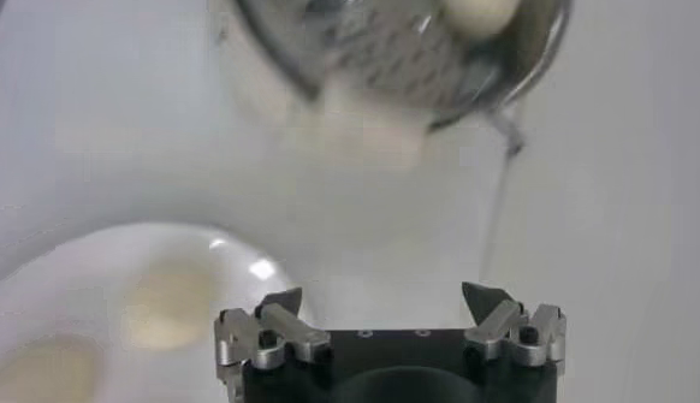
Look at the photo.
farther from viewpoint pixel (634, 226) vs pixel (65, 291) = pixel (634, 226)
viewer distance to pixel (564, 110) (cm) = 62.9
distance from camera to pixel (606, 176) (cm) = 65.7
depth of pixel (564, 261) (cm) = 61.7
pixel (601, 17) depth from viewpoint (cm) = 63.9
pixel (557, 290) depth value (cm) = 60.8
